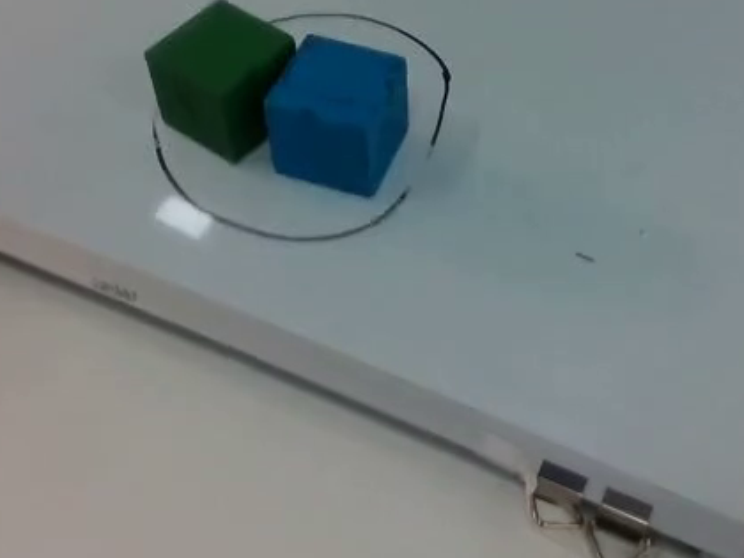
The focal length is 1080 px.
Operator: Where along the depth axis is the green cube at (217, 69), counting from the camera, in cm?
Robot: I'd estimate 48.5 cm.
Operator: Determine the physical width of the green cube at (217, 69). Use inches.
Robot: Somewhere near 2.2 in.
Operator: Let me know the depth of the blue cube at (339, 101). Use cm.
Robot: The blue cube at (339, 101) sits about 46.8 cm away.
